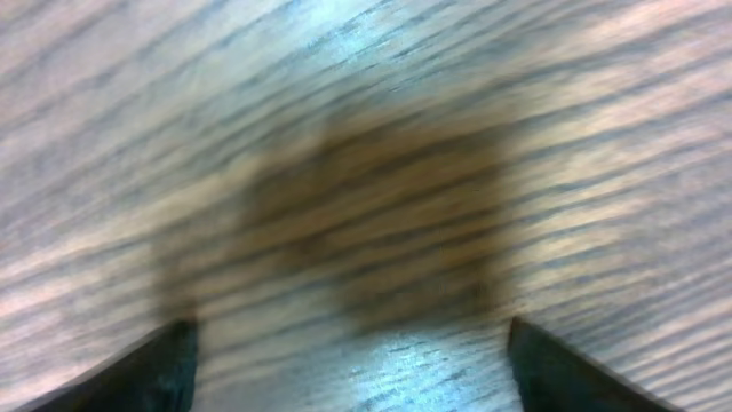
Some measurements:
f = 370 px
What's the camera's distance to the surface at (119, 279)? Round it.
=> 4in, roughly.
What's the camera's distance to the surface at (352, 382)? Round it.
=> 4in, roughly.
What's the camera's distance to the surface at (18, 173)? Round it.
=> 4in, roughly.
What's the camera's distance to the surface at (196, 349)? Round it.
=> 4in, roughly.
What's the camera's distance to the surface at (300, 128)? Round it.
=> 3in, roughly.
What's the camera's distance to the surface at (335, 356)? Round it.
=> 4in, roughly.
